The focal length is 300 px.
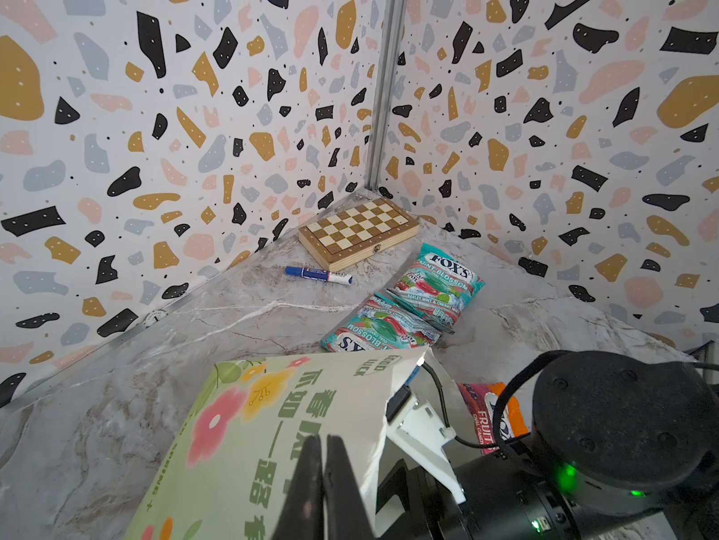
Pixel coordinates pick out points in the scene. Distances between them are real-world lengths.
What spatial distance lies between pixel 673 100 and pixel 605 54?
4.52 inches

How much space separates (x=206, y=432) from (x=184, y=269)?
1.228ft

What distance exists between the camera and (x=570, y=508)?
0.181m

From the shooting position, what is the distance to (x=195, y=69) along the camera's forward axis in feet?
1.299

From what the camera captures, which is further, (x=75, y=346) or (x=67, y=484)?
(x=75, y=346)

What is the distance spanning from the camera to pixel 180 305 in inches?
20.23

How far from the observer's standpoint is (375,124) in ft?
2.498

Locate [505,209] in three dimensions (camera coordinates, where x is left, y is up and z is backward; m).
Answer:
(-0.314, 0.122, -0.707)

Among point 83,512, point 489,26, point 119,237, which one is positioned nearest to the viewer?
point 83,512

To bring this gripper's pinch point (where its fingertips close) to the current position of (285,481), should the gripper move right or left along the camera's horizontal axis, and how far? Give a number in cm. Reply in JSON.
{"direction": "left", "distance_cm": 2.9}

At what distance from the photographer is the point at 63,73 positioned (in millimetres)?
293

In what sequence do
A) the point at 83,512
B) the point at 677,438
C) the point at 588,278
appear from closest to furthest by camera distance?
1. the point at 677,438
2. the point at 83,512
3. the point at 588,278

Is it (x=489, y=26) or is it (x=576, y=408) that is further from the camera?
(x=489, y=26)

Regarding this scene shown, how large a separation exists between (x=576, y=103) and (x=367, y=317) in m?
0.492

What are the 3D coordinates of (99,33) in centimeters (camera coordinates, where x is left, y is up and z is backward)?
(27.9, 23.8, -30.4)

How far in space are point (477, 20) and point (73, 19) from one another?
1.987 ft

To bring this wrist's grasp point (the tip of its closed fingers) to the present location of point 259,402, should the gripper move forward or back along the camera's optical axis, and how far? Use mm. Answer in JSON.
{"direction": "forward", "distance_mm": 112}

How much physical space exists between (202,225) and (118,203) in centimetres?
13.5

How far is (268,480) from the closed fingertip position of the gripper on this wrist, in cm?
8.9

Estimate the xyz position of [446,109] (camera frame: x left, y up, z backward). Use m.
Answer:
(-0.178, 0.319, -0.679)

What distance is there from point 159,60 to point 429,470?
0.495m

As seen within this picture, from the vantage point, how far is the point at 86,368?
404 millimetres

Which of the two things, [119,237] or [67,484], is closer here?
[67,484]

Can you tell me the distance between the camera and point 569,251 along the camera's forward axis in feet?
2.222

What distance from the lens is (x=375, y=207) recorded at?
71.4cm

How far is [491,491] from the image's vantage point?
200 millimetres

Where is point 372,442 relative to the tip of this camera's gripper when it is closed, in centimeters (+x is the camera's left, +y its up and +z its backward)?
(-1.5, -1.5, -3.5)
